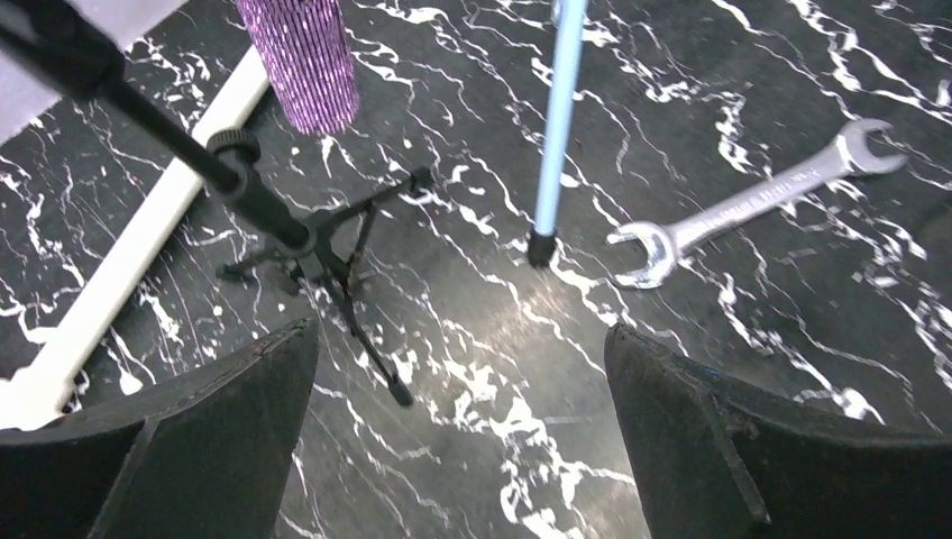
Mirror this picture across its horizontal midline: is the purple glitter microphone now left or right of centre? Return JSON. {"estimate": "left"}
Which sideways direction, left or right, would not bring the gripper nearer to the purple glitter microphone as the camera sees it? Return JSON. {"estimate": "right"}
